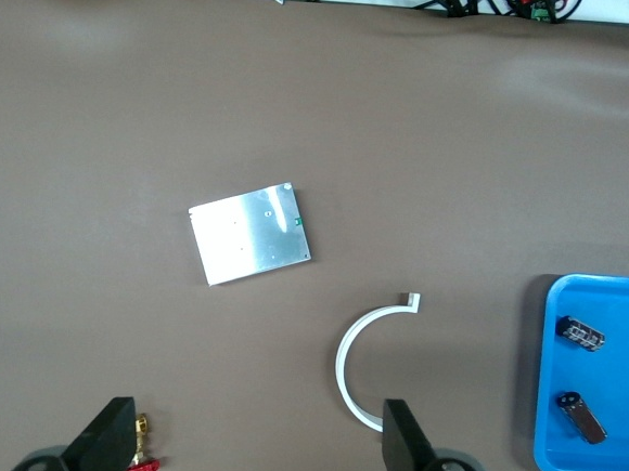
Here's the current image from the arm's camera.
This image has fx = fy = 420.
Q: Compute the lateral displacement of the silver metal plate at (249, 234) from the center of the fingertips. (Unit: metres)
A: 0.034 metres to the left.
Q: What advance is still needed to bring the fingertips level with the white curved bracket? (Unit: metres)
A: 0.356 metres.
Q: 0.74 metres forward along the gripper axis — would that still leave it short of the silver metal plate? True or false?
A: False.
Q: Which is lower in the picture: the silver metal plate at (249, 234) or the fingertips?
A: The fingertips.
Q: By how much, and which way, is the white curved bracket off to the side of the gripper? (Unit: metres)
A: 0.118 metres to the right.
